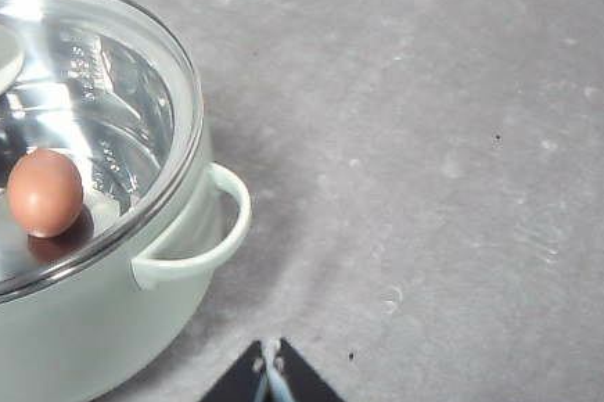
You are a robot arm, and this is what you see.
If detections are sorted by top-left-origin y in ascending order, which comes first, the lid or the brown egg seen at column 45, row 190? The lid.
If the photo were flipped upside down, which of the brown egg seen at column 45, row 190 or the lid would end up nearer the bottom edge? The lid.
